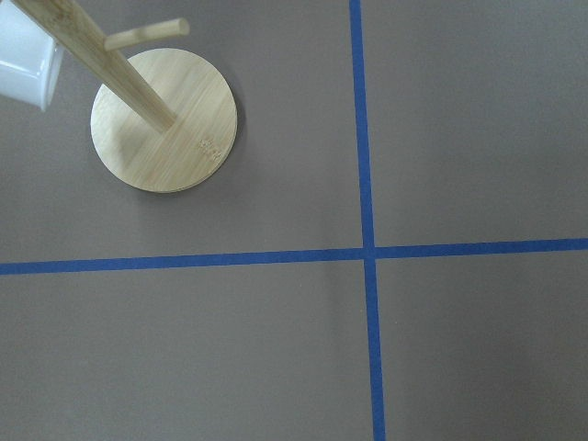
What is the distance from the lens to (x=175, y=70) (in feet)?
1.222

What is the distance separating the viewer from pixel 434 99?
37.8 cm

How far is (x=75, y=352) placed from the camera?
37.0 centimetres

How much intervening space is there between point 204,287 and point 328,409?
148 mm

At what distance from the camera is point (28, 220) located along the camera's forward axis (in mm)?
380

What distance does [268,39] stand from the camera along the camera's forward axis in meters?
0.386

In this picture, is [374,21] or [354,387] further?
[374,21]

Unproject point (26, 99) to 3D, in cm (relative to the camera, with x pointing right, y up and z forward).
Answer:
(-16.2, 7.5, 25.7)

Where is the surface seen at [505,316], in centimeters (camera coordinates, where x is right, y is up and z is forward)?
(17.9, -7.9, 36.3)

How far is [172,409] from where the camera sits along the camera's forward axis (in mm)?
364

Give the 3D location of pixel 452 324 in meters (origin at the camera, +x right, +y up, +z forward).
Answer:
(0.134, -0.086, 0.363)

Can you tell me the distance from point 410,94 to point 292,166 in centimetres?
12.3

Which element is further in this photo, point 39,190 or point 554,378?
point 39,190

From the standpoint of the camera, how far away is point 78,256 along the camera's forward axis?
37.6 cm

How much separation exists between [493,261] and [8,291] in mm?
424

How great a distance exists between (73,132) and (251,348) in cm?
24.9

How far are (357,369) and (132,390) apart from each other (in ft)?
0.634

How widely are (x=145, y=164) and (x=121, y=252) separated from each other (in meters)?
0.080

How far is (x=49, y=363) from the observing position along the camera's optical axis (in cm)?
36.9

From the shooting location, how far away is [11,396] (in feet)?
1.207
